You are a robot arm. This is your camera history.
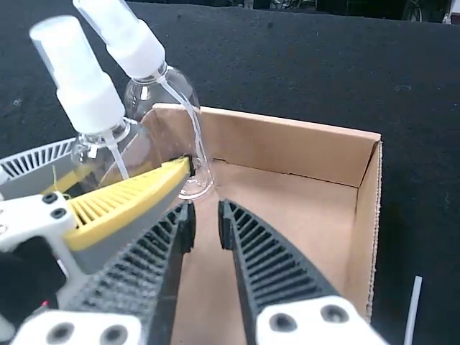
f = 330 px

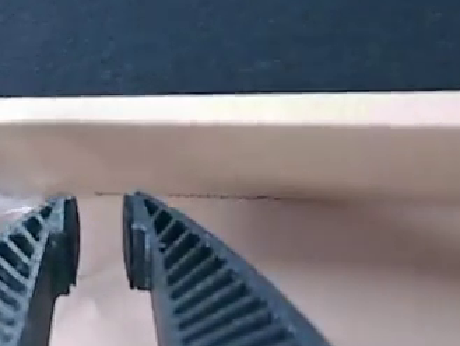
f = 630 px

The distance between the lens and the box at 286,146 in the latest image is 12.9cm.
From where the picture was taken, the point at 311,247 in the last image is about 16.0cm away.
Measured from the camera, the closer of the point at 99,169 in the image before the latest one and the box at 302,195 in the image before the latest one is the point at 99,169 in the image before the latest one.
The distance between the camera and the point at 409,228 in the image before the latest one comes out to 20.5cm.
